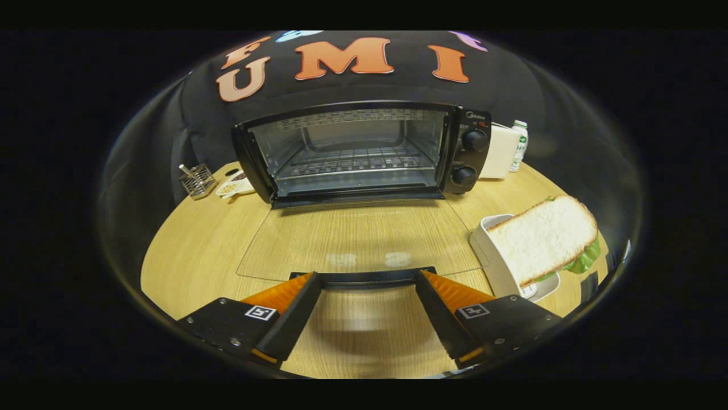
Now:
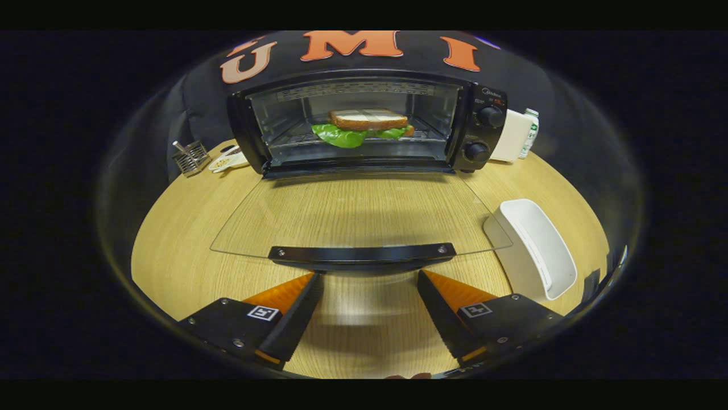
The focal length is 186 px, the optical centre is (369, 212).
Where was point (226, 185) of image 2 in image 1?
[235, 211]
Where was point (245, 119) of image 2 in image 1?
[251, 151]
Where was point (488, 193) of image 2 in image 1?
[477, 213]
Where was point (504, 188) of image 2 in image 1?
[494, 206]
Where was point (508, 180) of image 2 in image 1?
[498, 197]
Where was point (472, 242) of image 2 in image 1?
[461, 260]
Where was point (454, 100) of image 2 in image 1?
[441, 127]
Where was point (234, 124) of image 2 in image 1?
[242, 158]
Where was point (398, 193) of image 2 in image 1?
[394, 218]
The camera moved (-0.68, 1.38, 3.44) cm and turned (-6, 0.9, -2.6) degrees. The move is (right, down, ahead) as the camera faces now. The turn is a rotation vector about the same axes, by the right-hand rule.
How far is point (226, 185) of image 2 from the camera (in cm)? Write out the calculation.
In image 1: (235, 211)
Lens distortion: too large to triangulate
Estimated depth ≈ 30.5 cm
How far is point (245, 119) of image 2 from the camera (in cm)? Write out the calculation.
In image 1: (251, 151)
Lens distortion: too large to triangulate
Estimated depth ≈ 18.7 cm
